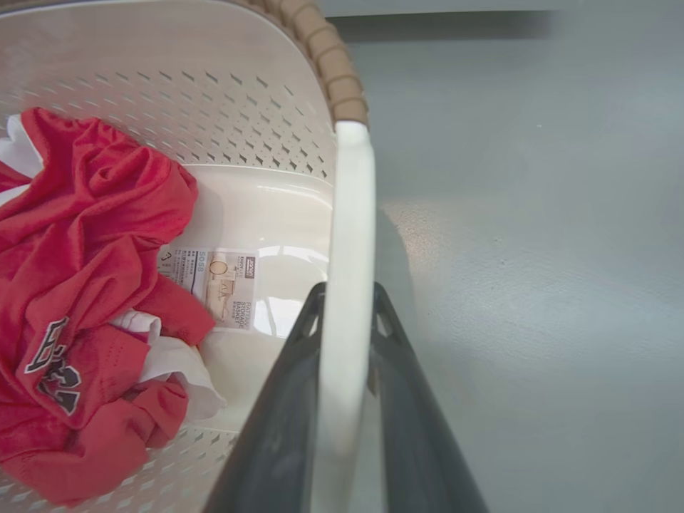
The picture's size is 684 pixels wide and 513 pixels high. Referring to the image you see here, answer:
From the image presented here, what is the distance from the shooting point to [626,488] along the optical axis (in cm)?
18.3

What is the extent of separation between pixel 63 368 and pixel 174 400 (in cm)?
5.5

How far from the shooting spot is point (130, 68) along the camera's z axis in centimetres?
18.7

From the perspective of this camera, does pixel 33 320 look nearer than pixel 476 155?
Yes

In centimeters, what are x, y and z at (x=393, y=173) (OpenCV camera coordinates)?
(3.6, -5.7, 24.5)

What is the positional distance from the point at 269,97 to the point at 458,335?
0.172m

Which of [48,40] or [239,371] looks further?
[239,371]

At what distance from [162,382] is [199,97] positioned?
157mm

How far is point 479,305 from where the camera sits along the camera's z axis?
217 mm

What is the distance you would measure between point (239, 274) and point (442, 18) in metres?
0.226

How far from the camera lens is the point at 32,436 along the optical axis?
170 mm

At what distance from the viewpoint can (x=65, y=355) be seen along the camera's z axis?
0.588ft

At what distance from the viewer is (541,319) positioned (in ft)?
0.674

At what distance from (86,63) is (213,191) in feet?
0.311

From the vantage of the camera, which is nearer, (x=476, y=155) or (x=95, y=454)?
(x=95, y=454)

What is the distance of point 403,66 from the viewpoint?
0.254 m

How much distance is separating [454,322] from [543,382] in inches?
2.47

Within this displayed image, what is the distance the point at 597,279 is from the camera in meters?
0.200

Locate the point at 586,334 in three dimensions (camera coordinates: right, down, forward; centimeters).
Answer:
(14.5, 4.6, 19.7)

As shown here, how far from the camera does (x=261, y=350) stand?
0.771 ft

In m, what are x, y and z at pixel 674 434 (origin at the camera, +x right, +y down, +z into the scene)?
(0.188, 0.101, 0.177)
